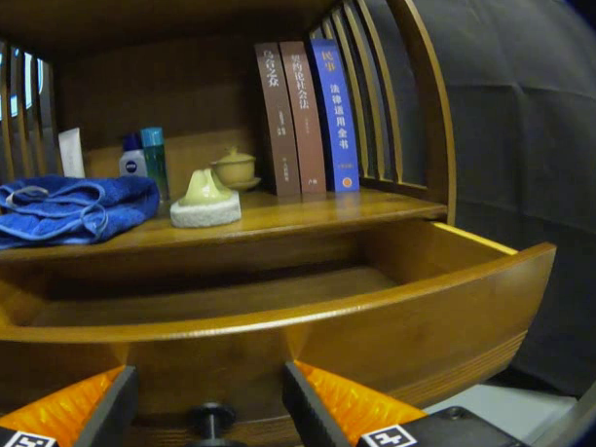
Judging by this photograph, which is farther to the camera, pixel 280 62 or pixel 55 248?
pixel 280 62

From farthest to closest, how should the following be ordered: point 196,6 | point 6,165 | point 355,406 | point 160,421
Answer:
point 196,6
point 6,165
point 160,421
point 355,406

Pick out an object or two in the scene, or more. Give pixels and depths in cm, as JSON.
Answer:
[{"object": "wooden drawer", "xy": [376, 331], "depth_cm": 14.4}, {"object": "countertop", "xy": [337, 209], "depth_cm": 34.1}, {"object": "white tube", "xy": [71, 153], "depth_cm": 42.6}, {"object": "small lidded pot", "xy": [236, 167], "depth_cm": 49.0}, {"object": "folded blue towel", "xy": [69, 209], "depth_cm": 26.1}]

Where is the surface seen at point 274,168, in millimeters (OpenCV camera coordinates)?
(-32, -90, 454)

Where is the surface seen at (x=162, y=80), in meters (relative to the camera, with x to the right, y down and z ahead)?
(-0.237, -0.321, 0.512)

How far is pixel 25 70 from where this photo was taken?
1.093ft

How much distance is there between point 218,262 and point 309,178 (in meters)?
0.19

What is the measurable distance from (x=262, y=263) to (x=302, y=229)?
0.571ft

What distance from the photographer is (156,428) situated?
0.12 metres

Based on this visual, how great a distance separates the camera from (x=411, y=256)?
1.198 feet

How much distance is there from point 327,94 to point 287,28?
0.27 meters

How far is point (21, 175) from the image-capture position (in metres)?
0.33

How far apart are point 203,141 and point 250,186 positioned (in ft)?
0.51

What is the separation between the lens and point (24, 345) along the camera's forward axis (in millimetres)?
96

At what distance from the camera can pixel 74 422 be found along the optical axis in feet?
0.21

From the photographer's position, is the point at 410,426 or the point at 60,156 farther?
the point at 60,156

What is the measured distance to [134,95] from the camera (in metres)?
0.51

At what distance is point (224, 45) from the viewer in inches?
20.77
